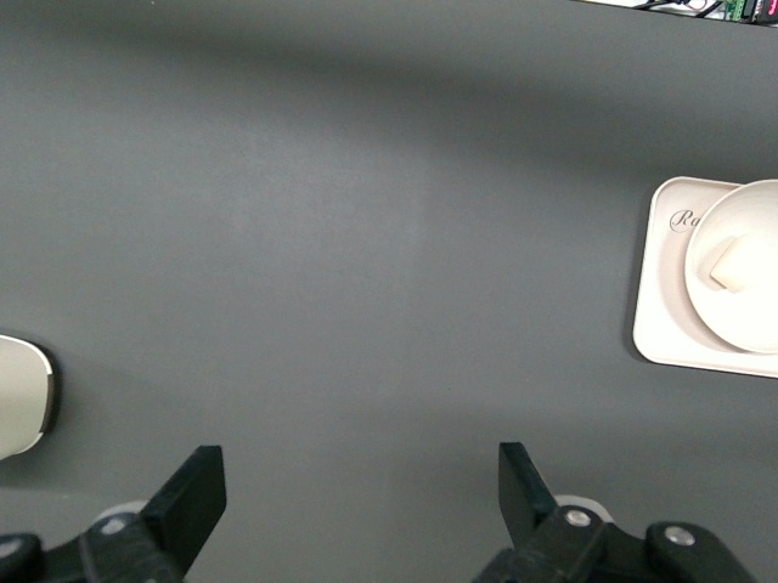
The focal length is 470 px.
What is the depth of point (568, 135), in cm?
54.9
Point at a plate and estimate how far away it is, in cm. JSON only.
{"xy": [733, 245], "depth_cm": 54.3}
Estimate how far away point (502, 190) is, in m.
0.551
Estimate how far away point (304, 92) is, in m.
0.546
